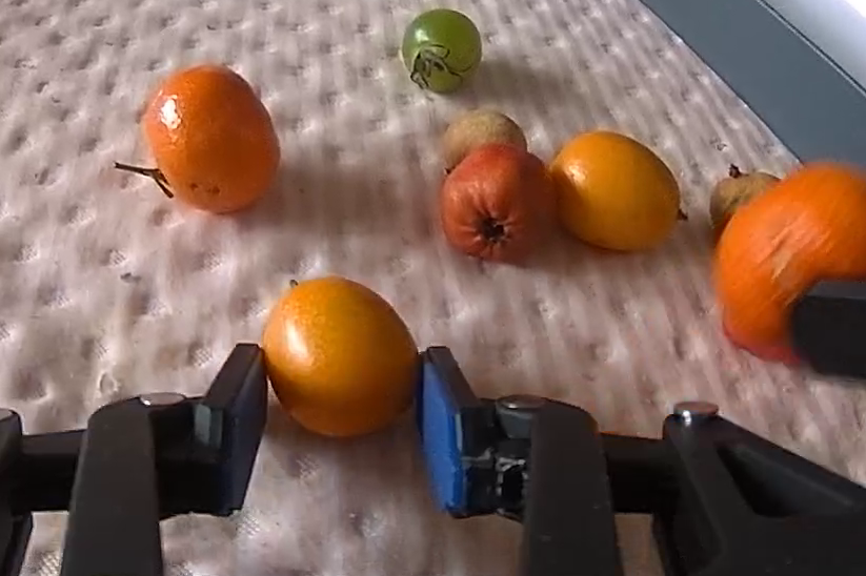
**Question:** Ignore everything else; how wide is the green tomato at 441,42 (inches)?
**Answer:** 1in

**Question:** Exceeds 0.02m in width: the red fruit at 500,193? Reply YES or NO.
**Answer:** YES

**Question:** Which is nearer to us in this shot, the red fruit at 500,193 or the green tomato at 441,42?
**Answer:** the red fruit

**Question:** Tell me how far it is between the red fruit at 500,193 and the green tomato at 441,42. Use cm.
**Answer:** 8cm

